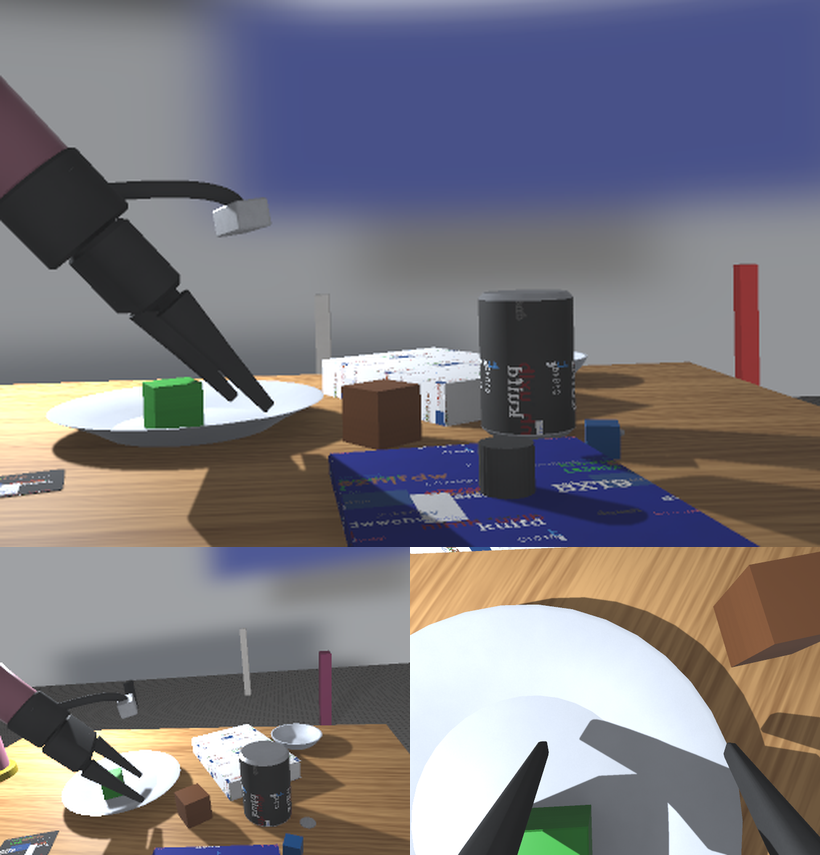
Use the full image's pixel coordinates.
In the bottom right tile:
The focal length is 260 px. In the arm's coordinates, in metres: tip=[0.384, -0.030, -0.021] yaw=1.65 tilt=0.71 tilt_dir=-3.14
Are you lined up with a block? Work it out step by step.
Block: pixel (771, 609)
Spot straight below the gripper: (631, 746)
Error right in the picture ~ 0.066 m
Error up in the picture ~ 0.069 m
Picture right, in the arm's axes = (cos(yaw), sin(yaw)) = (cos(1.65), sin(1.65)) = (-0.079, 0.997)
Picture up, in the arm's axes = (-sin(yaw), cos(yaw)) = (-0.997, -0.079)
Move = error right * picture right + error up * picture up = 0.066 * (-0.079, 0.997) + 0.069 * (-0.997, -0.079) = (-0.074, 0.060) m
Target = tip + move = (0.384, -0.030) + (-0.074, 0.060) = (0.310, 0.030) m
Length of the move = sqrt((-0.074)**2 + 0.060**2) = 0.095 m
Lined up (within 0.02 m)? 0.095 >= 0.02, so no
